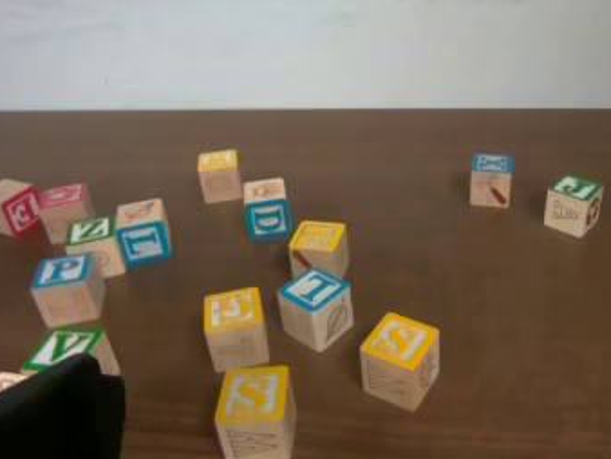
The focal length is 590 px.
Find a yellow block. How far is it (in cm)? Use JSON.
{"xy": [402, 338], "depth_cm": 29.5}
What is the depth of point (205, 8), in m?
0.612
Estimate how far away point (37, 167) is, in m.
0.555
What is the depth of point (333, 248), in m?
0.377
